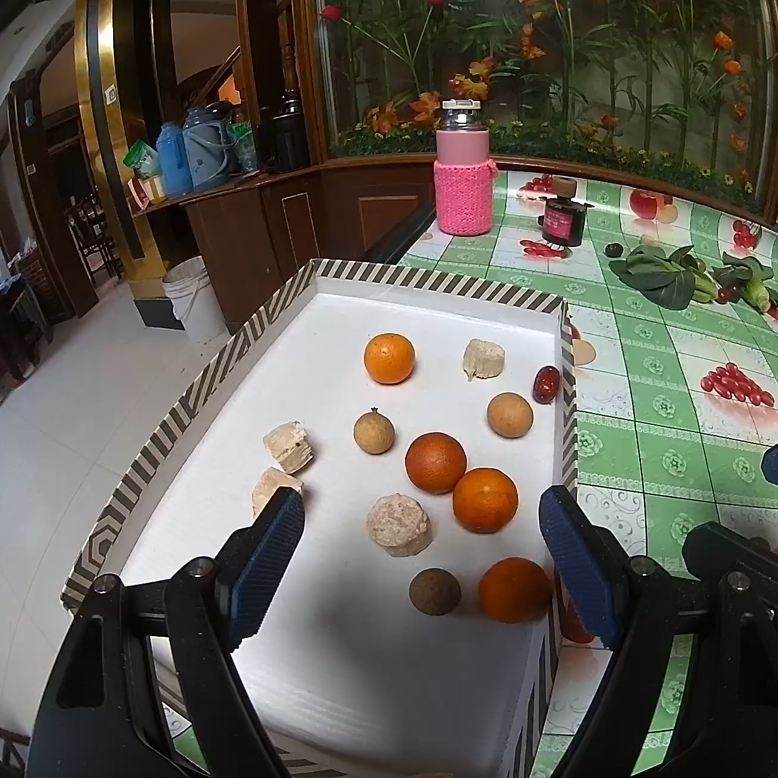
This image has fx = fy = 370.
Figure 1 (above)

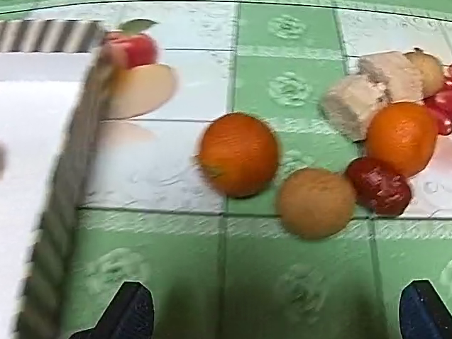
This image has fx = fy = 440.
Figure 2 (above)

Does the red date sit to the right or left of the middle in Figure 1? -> right
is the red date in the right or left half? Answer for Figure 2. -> right
